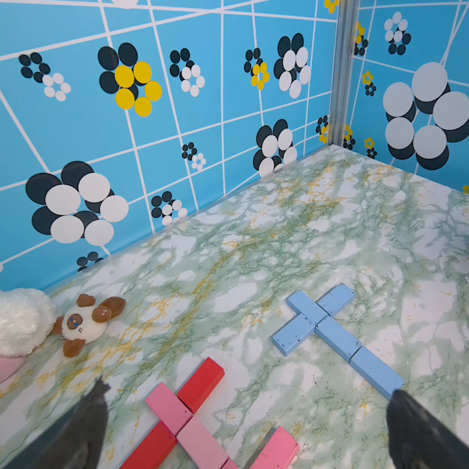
**How far do I shift left or right to line up with the light blue block near (343,341)? Report lengths in inches. Answer in JSON. Count right as positive.**
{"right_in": 5.7}

**Left or right: where is the blue cross relative to the jaws? Answer in JSON.**
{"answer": "right"}

**Determine if the end effector, advanced 14 in along its pointing direction, would still be short of the light blue block near (343,341). Answer in JSON.**
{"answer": false}

